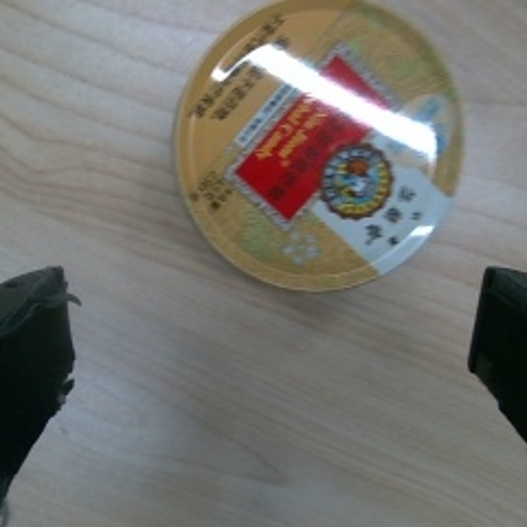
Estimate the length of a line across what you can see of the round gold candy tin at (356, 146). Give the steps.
Actual span ≈ 6.8 cm
Edges: (176, 146), (460, 146)
Span in the image = 460 − 176 = 284 px
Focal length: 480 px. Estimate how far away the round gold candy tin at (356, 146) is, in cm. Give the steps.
Distance from the camera = focal length × actual span / span in the image = 480 × 6.8 / 284 = 11.5 cm
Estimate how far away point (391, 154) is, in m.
0.114
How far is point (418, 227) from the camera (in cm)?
11.7
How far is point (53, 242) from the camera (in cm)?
13.7
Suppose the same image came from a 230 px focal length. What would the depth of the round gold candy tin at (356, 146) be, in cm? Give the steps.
Distance from the camera = focal length × actual span / span in the image = 230 × 6.8 / 284 = 5.5 cm
